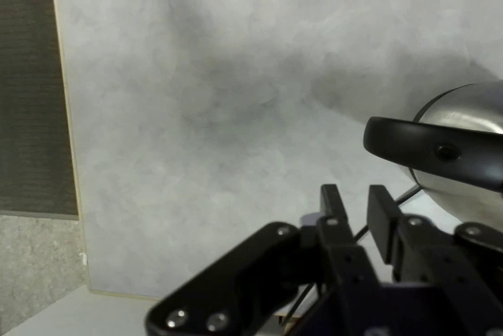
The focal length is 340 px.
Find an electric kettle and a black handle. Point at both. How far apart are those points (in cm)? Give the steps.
Electric kettle: pixel (493, 145), depth ≈ 24.7 cm
Black handle: pixel (464, 155), depth ≈ 24.9 cm
Difference in the image plane ≈ 2.1 cm
Depth difference = 24.9 - 24.7 = 0.2 cm
Straight-line distance = sqrt(difference in the image plane^2 + depth difference^2) = sqrt(2.1^2 + 0.2^2) = 2.1 cm
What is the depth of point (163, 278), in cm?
59.8
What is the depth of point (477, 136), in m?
0.25
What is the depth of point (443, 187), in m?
0.31
